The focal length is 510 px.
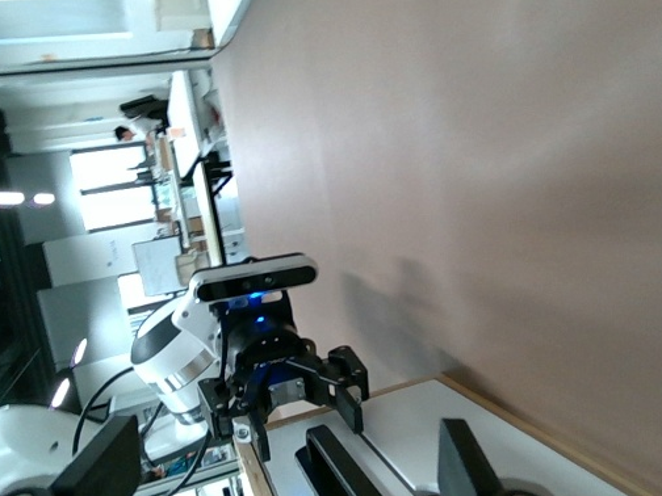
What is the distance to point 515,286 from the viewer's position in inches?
14.29

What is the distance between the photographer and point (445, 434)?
138 mm

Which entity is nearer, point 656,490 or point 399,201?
point 656,490

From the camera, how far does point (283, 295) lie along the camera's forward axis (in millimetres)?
519

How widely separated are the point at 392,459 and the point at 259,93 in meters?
0.76

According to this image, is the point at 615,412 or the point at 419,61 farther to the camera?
the point at 419,61

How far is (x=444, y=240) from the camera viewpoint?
44.1 centimetres

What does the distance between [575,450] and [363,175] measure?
0.34 m

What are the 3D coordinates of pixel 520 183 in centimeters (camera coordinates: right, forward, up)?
(12.6, 33.6, 4.3)

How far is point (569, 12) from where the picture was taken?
0.893ft

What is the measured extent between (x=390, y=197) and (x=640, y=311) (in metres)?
0.28

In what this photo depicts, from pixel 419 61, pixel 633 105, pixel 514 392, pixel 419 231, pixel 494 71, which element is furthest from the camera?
pixel 419 231

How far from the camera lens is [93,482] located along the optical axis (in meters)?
0.12

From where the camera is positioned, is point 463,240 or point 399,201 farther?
point 399,201

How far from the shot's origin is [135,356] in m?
0.56

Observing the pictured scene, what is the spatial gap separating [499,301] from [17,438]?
52.6 cm

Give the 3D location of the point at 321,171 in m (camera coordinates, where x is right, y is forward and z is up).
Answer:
(-0.014, 0.707, 0.107)

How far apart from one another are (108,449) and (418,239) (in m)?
0.39

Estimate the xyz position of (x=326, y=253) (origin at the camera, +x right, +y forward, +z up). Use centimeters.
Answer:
(-0.7, 75.7, -0.9)

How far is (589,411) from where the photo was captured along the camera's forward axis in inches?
12.59

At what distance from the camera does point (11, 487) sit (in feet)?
1.79

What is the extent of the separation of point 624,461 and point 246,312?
32.9 cm

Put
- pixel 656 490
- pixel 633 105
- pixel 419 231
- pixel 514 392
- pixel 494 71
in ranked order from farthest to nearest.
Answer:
pixel 419 231
pixel 514 392
pixel 494 71
pixel 656 490
pixel 633 105
